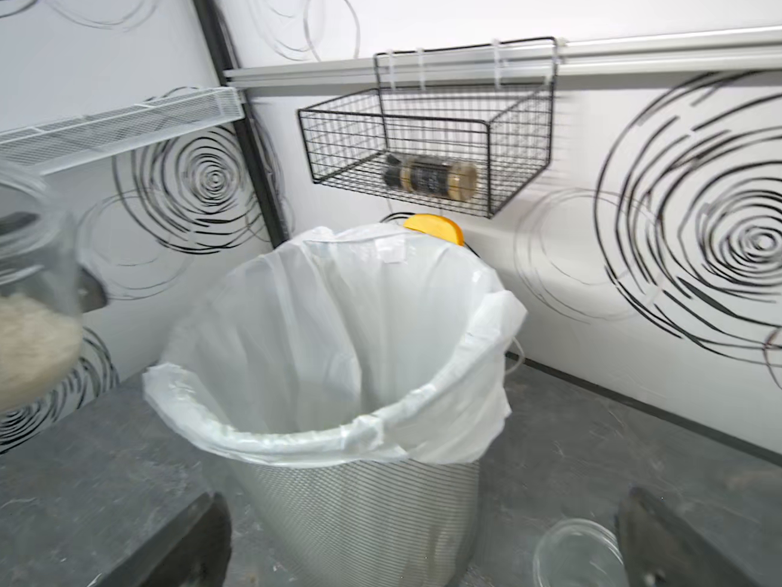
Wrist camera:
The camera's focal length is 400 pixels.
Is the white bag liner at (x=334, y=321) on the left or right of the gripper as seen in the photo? left
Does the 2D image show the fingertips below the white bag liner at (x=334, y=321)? yes
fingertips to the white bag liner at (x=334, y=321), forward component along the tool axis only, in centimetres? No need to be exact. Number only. 31
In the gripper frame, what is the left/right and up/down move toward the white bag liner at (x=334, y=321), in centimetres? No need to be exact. left: 10 and down: 15
